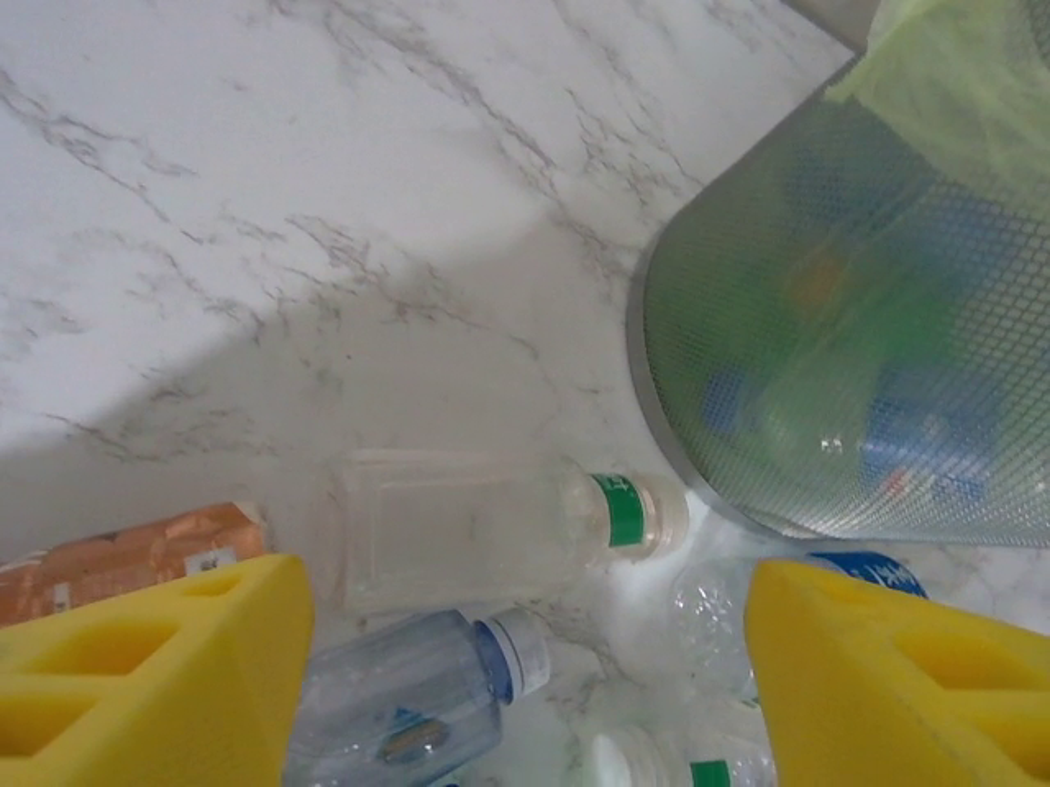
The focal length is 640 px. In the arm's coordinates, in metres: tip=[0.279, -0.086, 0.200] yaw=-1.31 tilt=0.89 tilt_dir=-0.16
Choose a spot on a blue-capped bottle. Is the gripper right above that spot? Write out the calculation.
Blue-capped bottle: pixel (402, 704)
Where the gripper would land: (349, 575)
Gap right in the picture ≈ 0.026 m
Gap up in the picture ≈ -0.044 m
Picture right, in the arm's axes = (cos(yaw), sin(yaw)) = (cos(-1.31), sin(-1.31)) = (0.258, -0.966)
Picture up, in the arm's axes = (-sin(yaw), cos(yaw)) = (0.966, 0.258)
Move = gap right · picture right + gap up · picture up = 0.026 · (0.258, -0.966) + (-0.044) · (0.966, 0.258) = (-0.036, -0.036) m
Goal = tip + move = (0.279, -0.086) + (-0.036, -0.036) = (0.243, -0.122) m
Distance to move = √((-0.036)² + (-0.036)²) = 0.051 m
Lined up (within 0.02 m)? 0.051 ≥ 0.02, so no
